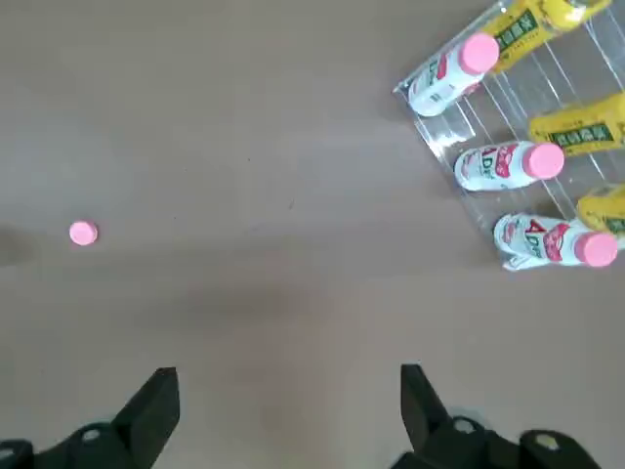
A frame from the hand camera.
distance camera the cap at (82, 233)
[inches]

24.3 in

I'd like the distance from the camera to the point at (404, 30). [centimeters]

58.6 cm

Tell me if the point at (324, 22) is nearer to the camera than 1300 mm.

Yes

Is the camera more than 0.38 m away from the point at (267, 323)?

Yes

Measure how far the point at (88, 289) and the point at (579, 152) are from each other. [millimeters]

747 mm

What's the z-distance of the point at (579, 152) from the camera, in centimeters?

44.5 cm

